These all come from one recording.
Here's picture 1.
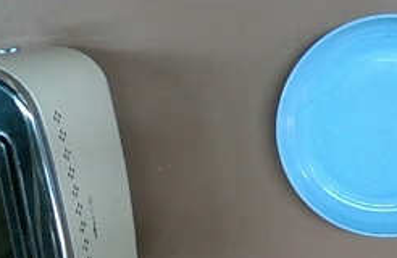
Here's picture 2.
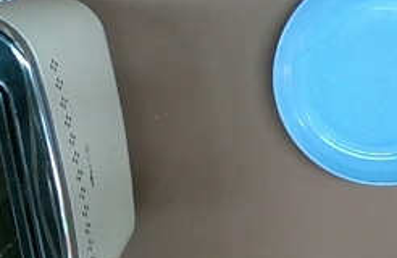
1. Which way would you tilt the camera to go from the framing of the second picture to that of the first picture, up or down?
Up.
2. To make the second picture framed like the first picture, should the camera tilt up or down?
Up.
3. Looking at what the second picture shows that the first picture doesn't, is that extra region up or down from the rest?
Down.
